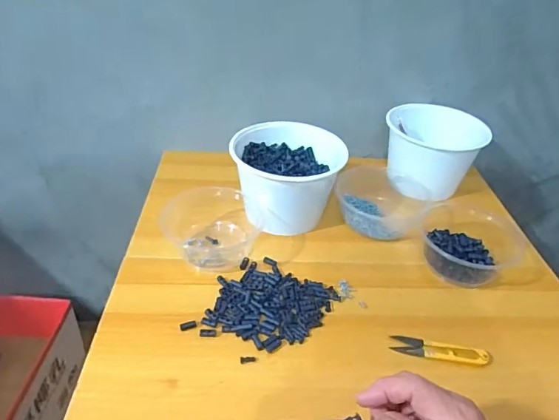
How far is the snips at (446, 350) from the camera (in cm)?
49.6
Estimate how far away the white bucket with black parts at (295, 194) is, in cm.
66.9
